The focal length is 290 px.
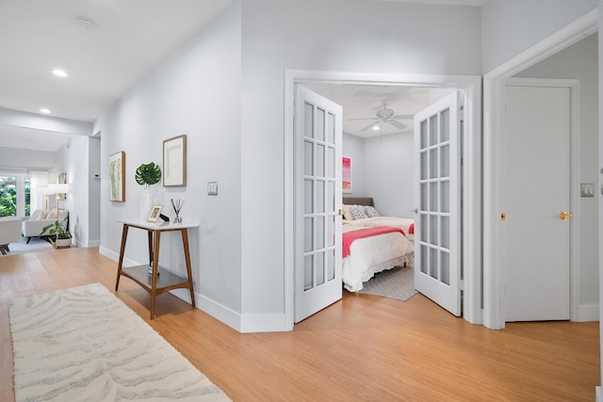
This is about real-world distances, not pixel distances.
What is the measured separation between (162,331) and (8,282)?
2.79 meters

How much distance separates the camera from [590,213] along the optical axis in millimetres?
2506

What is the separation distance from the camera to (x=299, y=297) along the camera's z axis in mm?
2457

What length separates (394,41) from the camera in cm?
237

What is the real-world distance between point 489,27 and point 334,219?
207 cm

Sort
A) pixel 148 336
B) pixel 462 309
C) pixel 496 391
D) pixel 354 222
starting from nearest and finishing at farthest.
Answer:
pixel 496 391 < pixel 148 336 < pixel 462 309 < pixel 354 222

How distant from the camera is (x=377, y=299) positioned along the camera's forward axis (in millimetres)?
3064

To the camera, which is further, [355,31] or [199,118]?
[199,118]

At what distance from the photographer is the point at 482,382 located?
1.67 m

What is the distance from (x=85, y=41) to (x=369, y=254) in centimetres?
378

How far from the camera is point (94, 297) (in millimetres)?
3008

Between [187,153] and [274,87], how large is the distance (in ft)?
3.92

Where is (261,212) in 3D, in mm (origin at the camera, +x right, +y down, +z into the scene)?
(-313, 88, 2291)

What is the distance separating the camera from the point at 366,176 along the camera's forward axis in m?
7.48

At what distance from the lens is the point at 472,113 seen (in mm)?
2406

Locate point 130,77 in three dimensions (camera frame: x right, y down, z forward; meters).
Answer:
(-2.21, -1.59, 3.79)

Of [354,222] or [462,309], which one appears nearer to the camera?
[462,309]

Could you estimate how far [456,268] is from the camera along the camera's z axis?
258cm

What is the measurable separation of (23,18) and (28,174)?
25.2 ft

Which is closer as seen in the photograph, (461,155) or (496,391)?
(496,391)

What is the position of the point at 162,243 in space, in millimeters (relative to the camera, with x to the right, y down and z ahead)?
(-1589, 485, 3354)

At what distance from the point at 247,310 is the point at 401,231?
111 inches

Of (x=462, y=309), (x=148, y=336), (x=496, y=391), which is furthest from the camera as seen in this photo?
(x=462, y=309)
